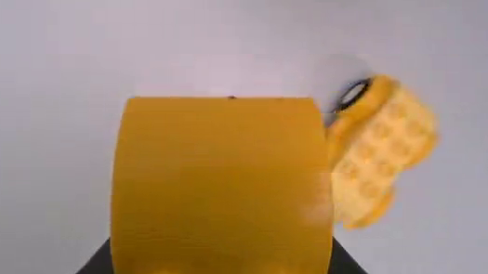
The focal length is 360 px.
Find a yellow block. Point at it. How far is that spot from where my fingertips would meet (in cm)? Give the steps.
Where the fingertips would meet: at (218, 218), depth: about 9.5 cm
Yellow block: at (222, 209), depth: about 6.4 cm
Ahead = object depth - fingertip depth = 6.4 - 9.5 = -3.1 cm
Right of the fingertips: about 0.0 cm
Down from the fingertips: about -1.3 cm
Distance = sqrt(ahead^2 + right^2 + down^2) = sqrt((-3.1)^2 + 0.0^2 + (-1.3)^2) = 3.4 cm
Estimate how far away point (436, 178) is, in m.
0.26
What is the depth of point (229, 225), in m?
0.06
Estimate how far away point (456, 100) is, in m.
0.27
